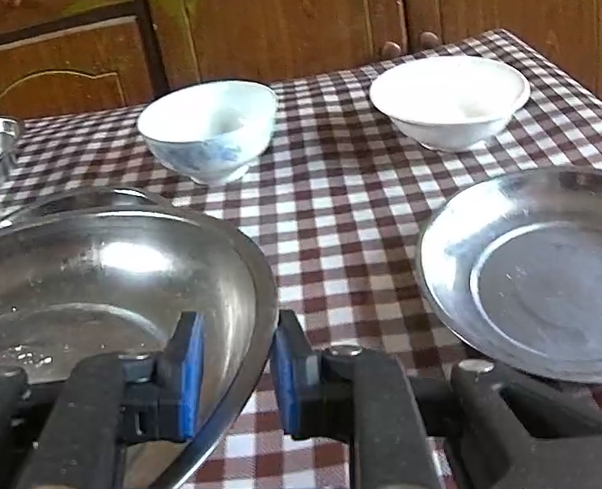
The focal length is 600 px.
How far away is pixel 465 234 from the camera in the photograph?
0.405 meters

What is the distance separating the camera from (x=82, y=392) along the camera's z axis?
0.254ft

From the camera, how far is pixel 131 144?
25.26 inches

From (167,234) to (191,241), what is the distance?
11mm

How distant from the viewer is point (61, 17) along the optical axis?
2.715 feet

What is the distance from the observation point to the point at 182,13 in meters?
0.822

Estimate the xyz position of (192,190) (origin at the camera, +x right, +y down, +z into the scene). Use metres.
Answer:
(-0.098, -0.049, 0.543)

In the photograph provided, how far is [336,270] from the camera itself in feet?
1.366

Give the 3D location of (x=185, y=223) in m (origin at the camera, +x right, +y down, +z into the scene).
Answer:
(-0.037, -0.006, 0.191)

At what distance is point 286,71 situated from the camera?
2.858ft

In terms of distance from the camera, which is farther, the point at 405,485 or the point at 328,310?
the point at 328,310

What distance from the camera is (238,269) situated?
0.168 m

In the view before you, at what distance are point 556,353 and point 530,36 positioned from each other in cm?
66.7

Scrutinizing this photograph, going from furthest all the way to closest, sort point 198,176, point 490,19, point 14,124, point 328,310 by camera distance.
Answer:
point 490,19, point 14,124, point 198,176, point 328,310

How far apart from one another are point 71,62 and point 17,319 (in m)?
0.785

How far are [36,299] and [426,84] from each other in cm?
48.0

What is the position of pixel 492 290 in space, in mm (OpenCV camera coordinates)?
(123, 31, 372)

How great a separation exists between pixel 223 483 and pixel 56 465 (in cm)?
24.5

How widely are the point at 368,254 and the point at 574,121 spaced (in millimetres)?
268

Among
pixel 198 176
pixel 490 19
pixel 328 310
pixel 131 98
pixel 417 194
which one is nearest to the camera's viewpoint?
pixel 328 310

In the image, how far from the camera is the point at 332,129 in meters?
0.598

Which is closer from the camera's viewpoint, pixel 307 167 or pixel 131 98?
pixel 307 167

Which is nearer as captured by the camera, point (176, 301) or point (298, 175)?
point (176, 301)
